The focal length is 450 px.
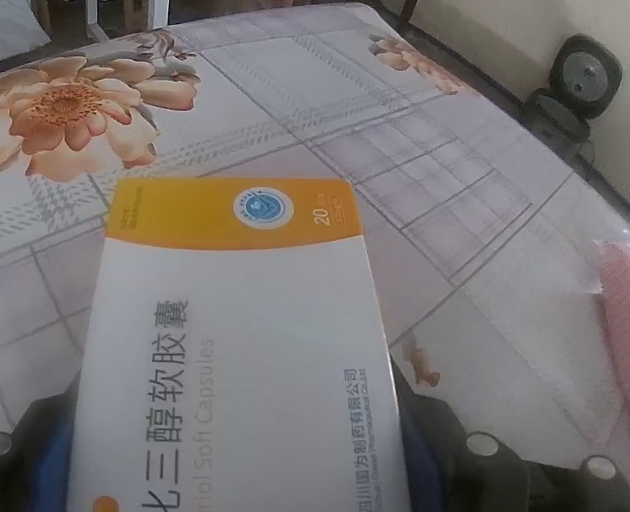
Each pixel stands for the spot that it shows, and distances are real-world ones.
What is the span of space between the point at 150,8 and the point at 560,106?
1.29m

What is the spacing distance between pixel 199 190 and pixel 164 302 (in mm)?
38

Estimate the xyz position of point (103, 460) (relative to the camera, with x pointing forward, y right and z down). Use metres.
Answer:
(0.076, -0.041, 0.042)

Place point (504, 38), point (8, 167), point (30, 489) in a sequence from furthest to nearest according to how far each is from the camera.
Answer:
point (504, 38) → point (8, 167) → point (30, 489)

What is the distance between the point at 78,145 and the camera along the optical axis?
0.565ft

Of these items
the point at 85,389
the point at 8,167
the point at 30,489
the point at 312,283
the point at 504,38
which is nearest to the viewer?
the point at 30,489

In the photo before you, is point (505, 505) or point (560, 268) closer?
point (505, 505)

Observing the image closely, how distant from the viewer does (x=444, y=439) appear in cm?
8.3

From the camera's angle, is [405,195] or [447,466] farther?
[405,195]

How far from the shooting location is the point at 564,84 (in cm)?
129.1

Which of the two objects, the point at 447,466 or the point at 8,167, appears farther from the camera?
the point at 8,167

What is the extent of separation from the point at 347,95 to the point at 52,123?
0.545 feet

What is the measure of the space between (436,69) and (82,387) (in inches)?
12.96

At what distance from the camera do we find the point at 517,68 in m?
1.46

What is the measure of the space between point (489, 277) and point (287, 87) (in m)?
0.15

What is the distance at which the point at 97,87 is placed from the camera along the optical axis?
0.20m

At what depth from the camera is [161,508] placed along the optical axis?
0.07 meters

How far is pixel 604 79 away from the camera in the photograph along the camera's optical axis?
1.18 m

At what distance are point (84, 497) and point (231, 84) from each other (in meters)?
0.22

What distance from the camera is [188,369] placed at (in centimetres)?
9.2

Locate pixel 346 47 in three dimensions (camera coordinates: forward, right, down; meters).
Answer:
(0.302, 0.027, -0.152)

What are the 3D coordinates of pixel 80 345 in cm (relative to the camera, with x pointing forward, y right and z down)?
(12.1, -7.1, 2.8)

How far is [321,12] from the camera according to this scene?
1.125ft
